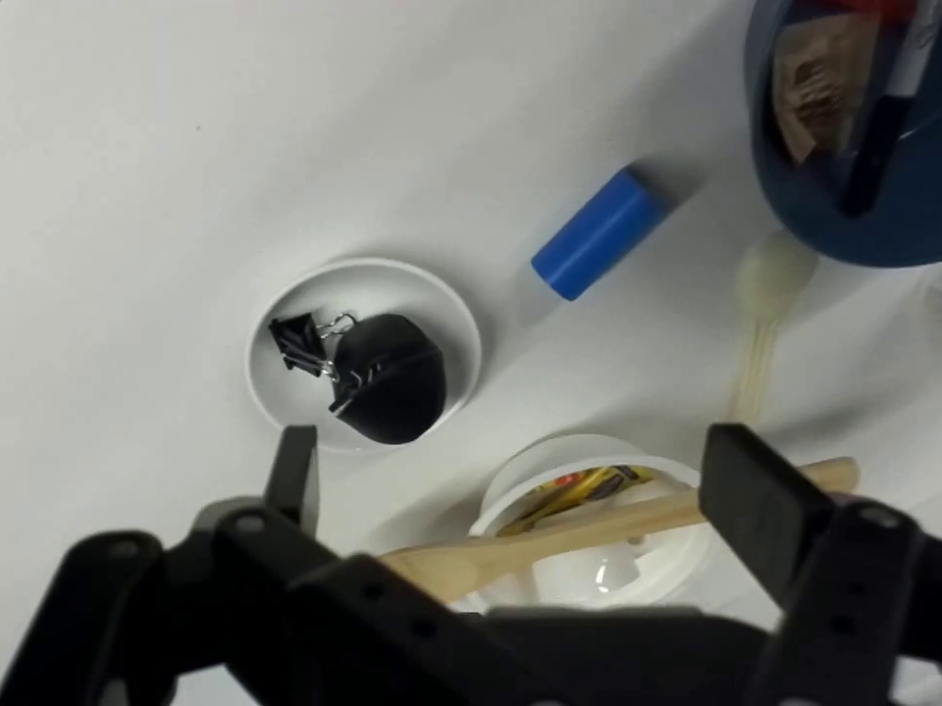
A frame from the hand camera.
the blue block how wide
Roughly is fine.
0.03 meters

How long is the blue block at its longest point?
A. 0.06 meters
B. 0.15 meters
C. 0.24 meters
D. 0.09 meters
A

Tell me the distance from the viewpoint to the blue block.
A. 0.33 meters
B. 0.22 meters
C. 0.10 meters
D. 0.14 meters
A

